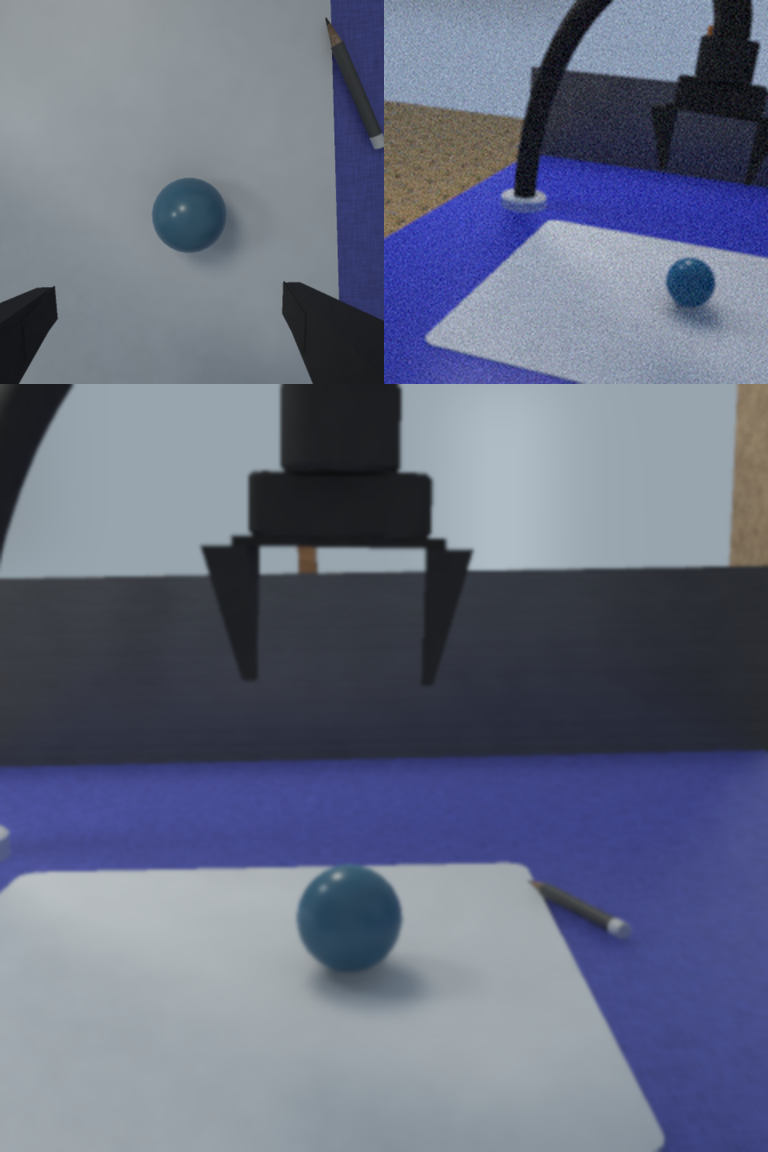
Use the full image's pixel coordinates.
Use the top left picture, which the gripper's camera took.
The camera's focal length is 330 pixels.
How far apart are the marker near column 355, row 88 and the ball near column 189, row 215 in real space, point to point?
roughly 0.188 meters

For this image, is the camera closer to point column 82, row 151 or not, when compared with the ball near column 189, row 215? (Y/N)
N

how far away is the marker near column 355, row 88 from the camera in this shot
roughly 0.289 meters

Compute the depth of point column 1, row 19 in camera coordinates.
roughly 0.298 meters

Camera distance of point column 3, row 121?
roughly 0.314 meters

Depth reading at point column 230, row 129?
roughly 0.309 meters

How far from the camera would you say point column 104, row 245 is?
roughly 0.334 meters

